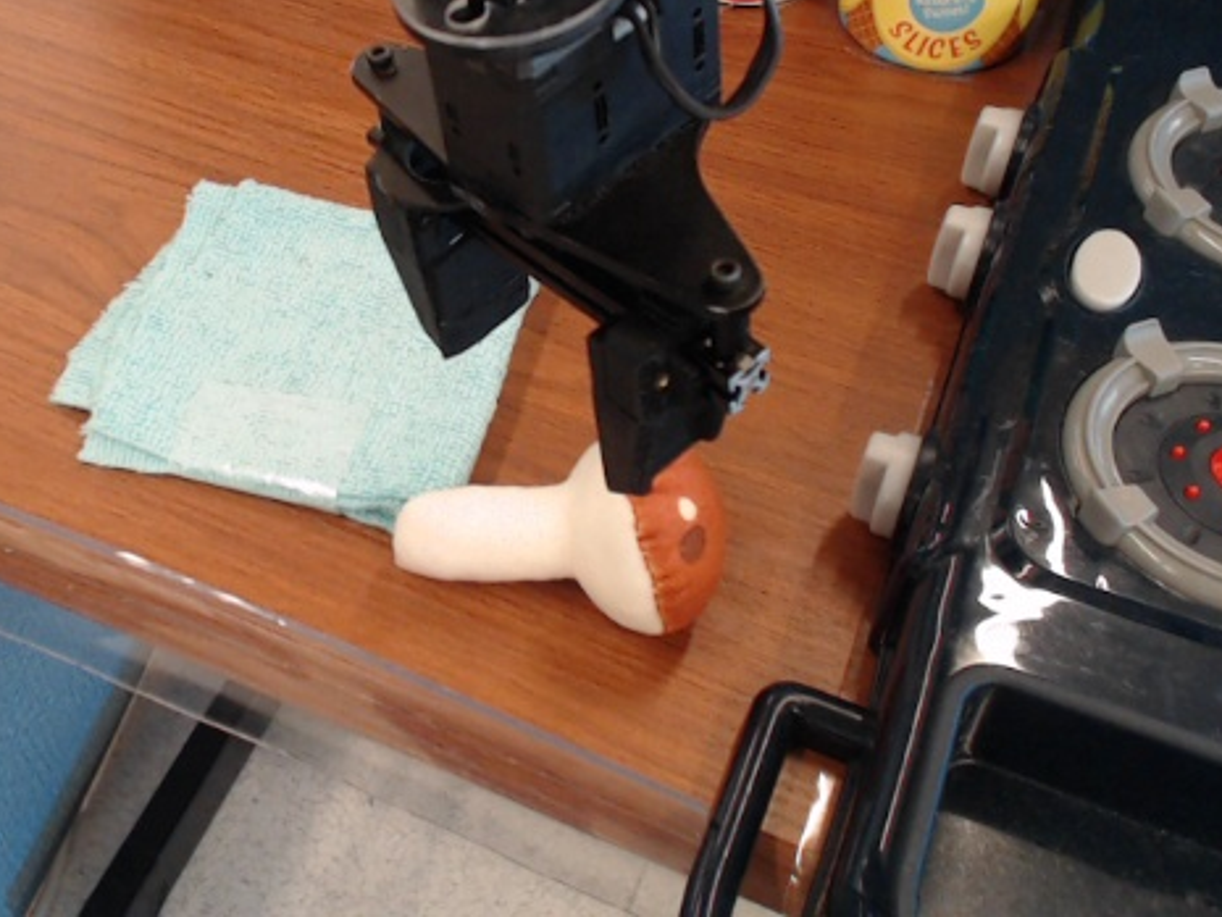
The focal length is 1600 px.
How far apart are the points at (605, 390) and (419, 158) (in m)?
0.06
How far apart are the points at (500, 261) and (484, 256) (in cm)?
0.6
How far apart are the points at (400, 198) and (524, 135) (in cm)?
5.6
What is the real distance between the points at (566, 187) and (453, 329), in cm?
7.6
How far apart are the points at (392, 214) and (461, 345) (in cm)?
4.1
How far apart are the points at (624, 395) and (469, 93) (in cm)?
6.1
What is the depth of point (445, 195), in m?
0.32
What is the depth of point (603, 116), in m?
0.27
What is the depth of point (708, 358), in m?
0.28
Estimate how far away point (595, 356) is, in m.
0.28
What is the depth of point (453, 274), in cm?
33.5
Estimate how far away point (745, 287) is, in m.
0.26
